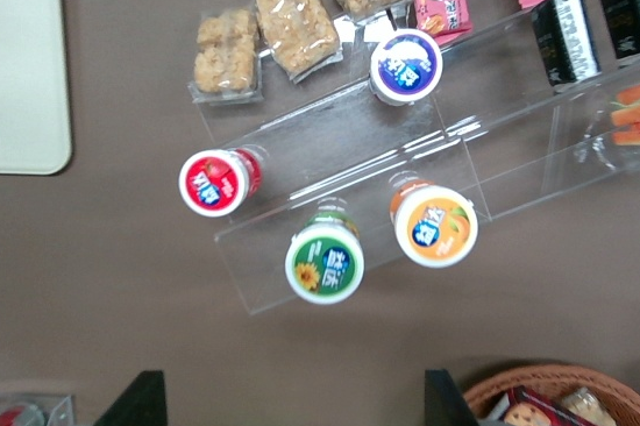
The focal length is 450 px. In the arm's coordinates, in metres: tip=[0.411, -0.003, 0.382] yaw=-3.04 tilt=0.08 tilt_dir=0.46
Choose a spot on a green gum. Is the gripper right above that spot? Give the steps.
Green gum: pixel (325, 263)
Going straight down, the gripper lands at: (330, 262)
Offset right in the picture ≈ -0.004 m
Offset up in the picture ≈ -0.001 m
Picture right, in the arm's axes = (cos(yaw), sin(yaw)) = (cos(-3.04), sin(-3.04)) = (-0.995, -0.101)
Picture up, in the arm's axes = (-sin(yaw), cos(yaw)) = (0.101, -0.995)
Move = offset right * picture right + offset up * picture up = -0.004 * (-0.995, -0.101) + (-0.001) * (0.101, -0.995) = (0.004, 0.001) m
Goal = tip + move = (0.411, -0.003) + (0.004, 0.001) = (0.415, -0.002) m
Length of the move = sqrt(0.004^2 + 0.001^2) = 0.004 m
Lined up (within 0.02 m)? 0.004 < 0.02, so yes
